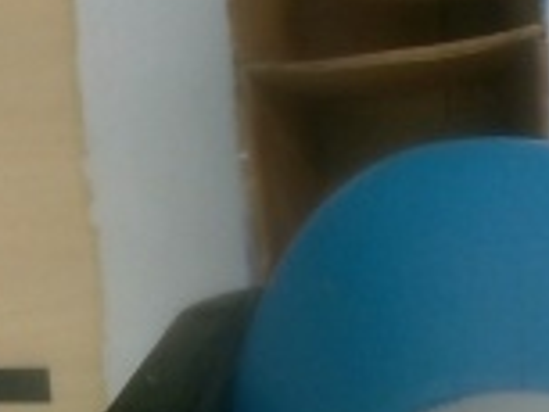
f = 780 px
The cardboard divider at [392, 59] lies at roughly 24.8 cm from the camera.
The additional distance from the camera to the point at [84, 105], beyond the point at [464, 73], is 18.1 cm.
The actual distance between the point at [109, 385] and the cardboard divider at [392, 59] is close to 29.3 cm.
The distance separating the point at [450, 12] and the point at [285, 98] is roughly 13.5 cm.
